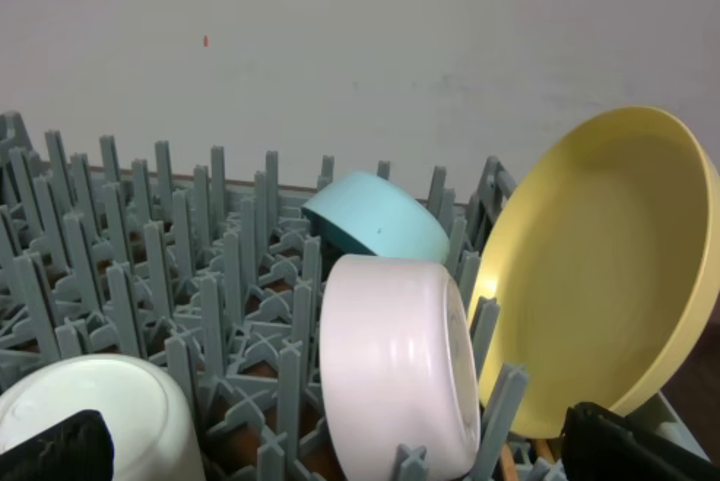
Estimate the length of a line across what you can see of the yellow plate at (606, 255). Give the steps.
Actual size ≈ 16.9 cm
Edges: (520, 433), (677, 119)
Apparent size = √((677 − 520)² + (433 − 119)²) = 351 px
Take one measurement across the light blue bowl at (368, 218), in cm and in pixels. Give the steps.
Actual size ≈ 9.3 cm
Edges: (302, 207), (438, 221)
Apparent size = √((438 − 302)² + (221 − 207)²) = 137 px
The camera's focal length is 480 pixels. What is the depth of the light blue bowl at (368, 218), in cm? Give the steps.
Depth = focal length × actual size / apparent size = 480 × 9.3 / 137 = 32.6 cm
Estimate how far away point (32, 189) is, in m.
0.425
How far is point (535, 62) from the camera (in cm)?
52.1
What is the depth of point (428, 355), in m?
0.185
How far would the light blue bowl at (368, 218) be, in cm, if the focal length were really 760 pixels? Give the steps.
Depth = focal length × actual size / apparent size = 760 × 9.3 / 137 = 51.6 cm
